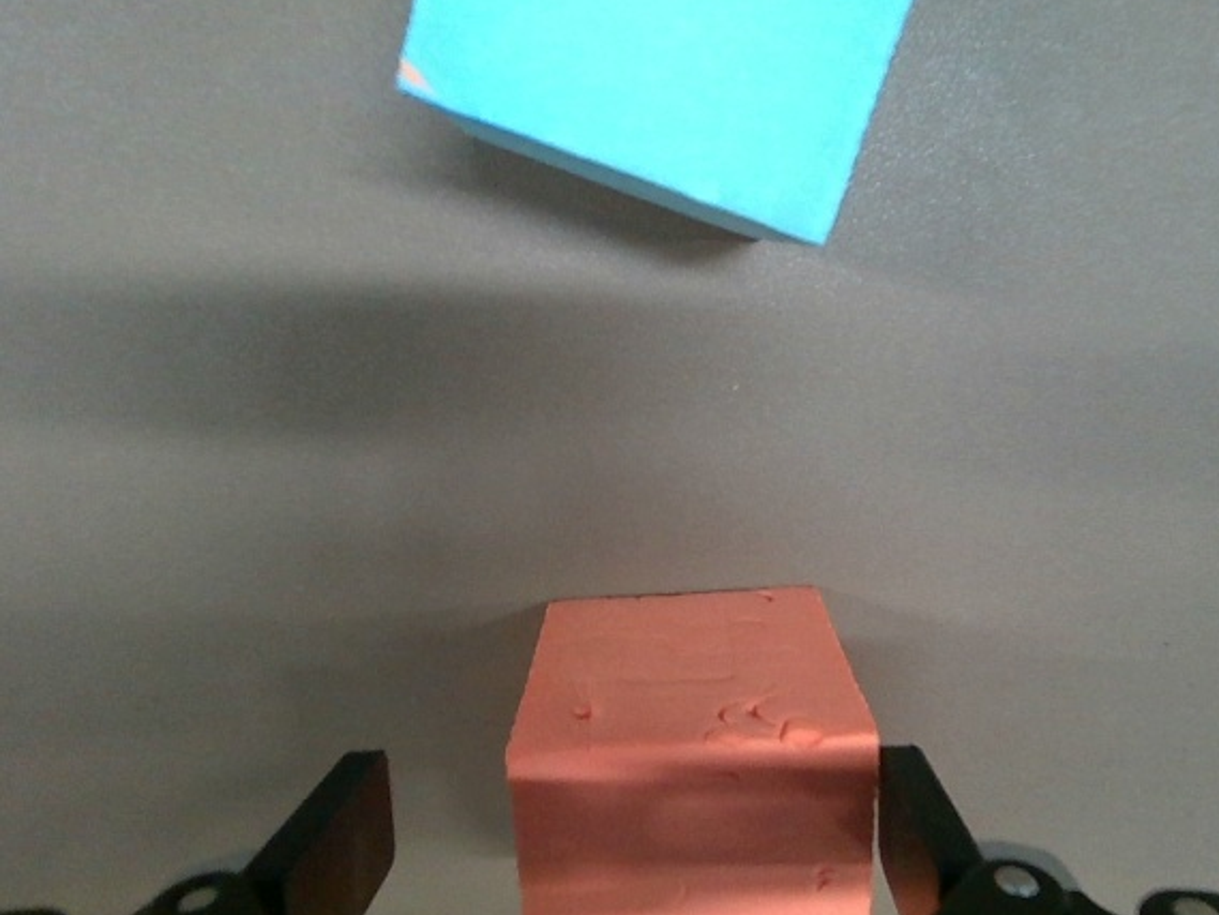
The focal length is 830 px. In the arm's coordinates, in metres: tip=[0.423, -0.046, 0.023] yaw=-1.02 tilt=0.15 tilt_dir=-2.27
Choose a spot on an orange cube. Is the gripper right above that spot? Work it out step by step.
Orange cube: pixel (690, 778)
Going straight down, the gripper lands at: (635, 761)
Gap right in the picture ≈ 0.009 m
Gap up in the picture ≈ 0.015 m, ignoring height (the point only appears below the landing spot because of the viewpoint)
Picture right, in the arm's axes = (cos(yaw), sin(yaw)) = (cos(-1.02), sin(-1.02)) = (0.523, -0.852)
Picture up, in the arm's axes = (-sin(yaw), cos(yaw)) = (0.852, 0.523)
Move = gap right · picture right + gap up · picture up = 0.009 · (0.523, -0.852) + 0.015 · (0.852, 0.523) = (0.017, 0.000) m
Goal = tip + move = (0.423, -0.046) + (0.017, 0.000) = (0.440, -0.046) m
Distance to move = √(0.017² + 0.000²) = 0.017 m
Lined up (within 0.02 m)? 0.017 < 0.02, so yes
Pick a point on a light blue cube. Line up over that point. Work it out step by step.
Light blue cube: pixel (667, 71)
Going straight down, the gripper lands at: (635, 761)
Gap right in the picture ≈ 0.007 m
Gap up in the picture ≈ 0.121 m
Picture right, in the arm's axes = (cos(yaw), sin(yaw)) = (cos(-1.02), sin(-1.02)) = (0.523, -0.852)
Picture up, in the arm's axes = (-sin(yaw), cos(yaw)) = (0.852, 0.523)
Move = gap right · picture right + gap up · picture up = 0.007 · (0.523, -0.852) + 0.121 · (0.852, 0.523) = (0.107, 0.057) m
Goal = tip + move = (0.423, -0.046) + (0.107, 0.057) = (0.530, 0.011) m
Distance to move = √(0.107² + 0.057²) = 0.121 m
Lined up already (within 0.02 m)? 0.121 ≥ 0.02, so no
